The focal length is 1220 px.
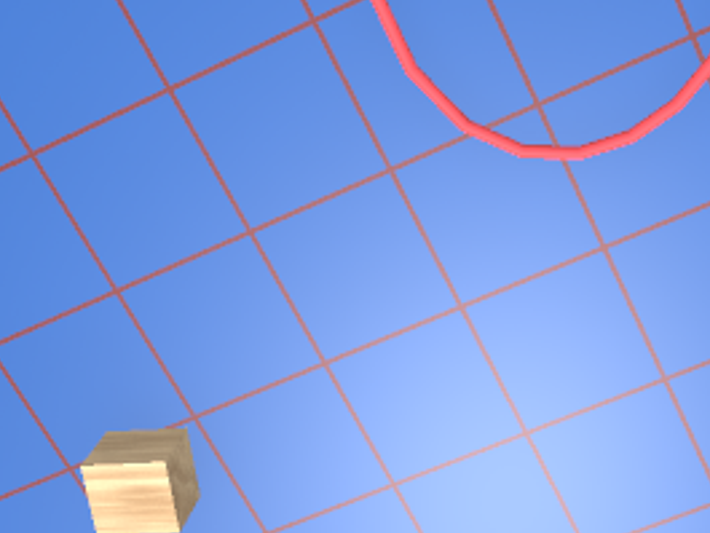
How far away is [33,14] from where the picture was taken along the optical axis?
0.276 metres

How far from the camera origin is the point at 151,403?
1.004 ft

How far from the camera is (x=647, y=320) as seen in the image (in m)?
0.276

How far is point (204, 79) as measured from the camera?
0.901ft

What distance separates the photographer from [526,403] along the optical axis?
289 millimetres

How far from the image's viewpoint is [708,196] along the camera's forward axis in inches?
10.37

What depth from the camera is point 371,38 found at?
0.868ft

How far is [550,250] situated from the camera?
0.274 metres

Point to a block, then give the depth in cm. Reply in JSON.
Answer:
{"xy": [140, 483], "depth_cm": 29.5}
